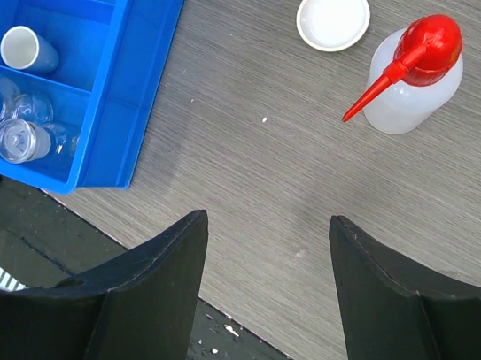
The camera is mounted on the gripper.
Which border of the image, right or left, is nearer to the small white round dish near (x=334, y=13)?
right

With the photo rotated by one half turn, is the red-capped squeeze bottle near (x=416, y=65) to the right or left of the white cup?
left

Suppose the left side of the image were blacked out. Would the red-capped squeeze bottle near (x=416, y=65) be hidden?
no

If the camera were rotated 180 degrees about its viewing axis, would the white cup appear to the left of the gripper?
no

